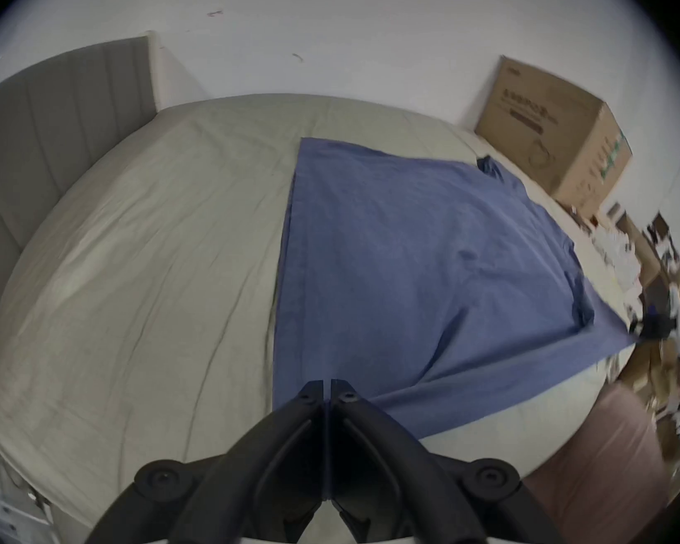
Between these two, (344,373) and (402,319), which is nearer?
(344,373)

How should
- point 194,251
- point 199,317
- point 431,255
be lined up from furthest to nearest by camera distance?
1. point 431,255
2. point 194,251
3. point 199,317

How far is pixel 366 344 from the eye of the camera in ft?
0.585

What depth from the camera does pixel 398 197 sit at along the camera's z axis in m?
0.314

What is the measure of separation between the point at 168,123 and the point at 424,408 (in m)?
0.859

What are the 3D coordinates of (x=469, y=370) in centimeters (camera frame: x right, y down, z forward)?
(11.1, 8.1, 17.0)

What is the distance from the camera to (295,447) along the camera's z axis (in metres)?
0.061

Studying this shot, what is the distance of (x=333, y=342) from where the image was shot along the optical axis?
176 millimetres

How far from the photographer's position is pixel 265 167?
1.063ft

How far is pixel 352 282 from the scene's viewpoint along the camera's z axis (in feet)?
0.702

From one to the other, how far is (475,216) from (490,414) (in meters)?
0.280

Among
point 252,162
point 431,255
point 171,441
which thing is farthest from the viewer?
point 252,162

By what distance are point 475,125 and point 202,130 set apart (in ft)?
4.129

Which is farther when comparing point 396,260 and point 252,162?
point 252,162

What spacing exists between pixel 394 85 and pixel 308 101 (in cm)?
42.2

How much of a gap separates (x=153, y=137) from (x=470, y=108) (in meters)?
1.326

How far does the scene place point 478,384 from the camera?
0.537 feet

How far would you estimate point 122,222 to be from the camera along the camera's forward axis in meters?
0.219

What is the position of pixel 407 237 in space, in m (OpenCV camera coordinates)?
(0.078, -0.040, 0.265)

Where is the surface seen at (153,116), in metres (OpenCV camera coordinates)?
(-0.691, -0.613, 0.578)

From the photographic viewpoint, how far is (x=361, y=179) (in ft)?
1.076

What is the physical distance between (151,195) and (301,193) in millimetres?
223

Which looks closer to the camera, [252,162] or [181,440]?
[181,440]
